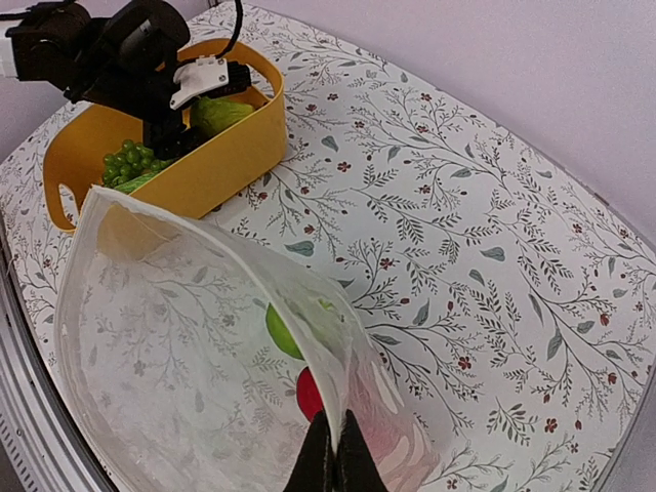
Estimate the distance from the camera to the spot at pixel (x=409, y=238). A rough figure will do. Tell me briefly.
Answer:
Roughly 39 centimeters from the viewpoint.
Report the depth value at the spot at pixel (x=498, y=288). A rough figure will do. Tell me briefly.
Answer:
I'd estimate 36 centimeters.
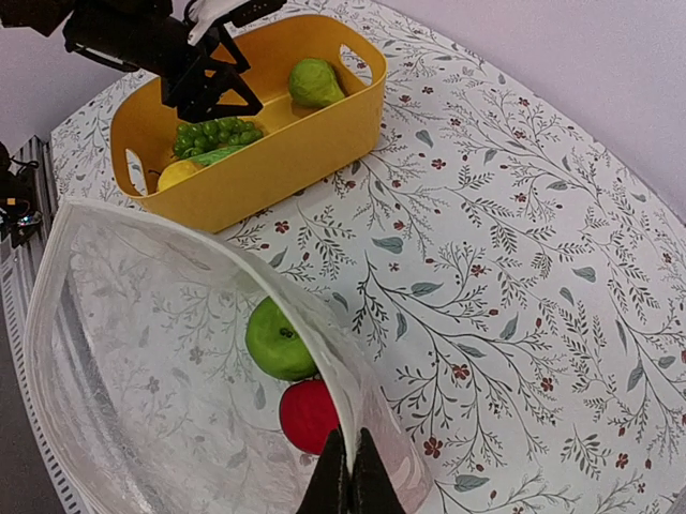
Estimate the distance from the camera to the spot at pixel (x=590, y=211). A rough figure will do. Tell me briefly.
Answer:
Roughly 38 centimeters from the viewpoint.
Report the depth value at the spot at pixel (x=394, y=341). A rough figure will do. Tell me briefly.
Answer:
I'd estimate 34 centimeters.
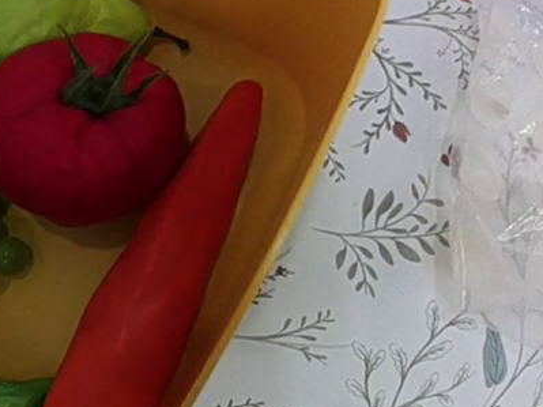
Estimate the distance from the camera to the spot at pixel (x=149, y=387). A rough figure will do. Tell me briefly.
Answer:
Roughly 16 centimeters from the viewpoint.
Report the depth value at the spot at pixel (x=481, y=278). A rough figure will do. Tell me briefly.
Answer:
I'd estimate 20 centimeters.
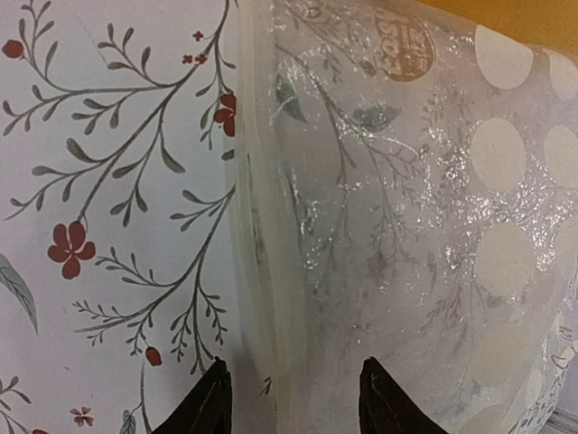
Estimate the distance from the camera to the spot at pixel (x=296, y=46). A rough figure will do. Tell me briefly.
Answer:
Roughly 11 centimeters from the viewpoint.
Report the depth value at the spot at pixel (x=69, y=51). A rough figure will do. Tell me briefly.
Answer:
I'd estimate 8 centimeters.
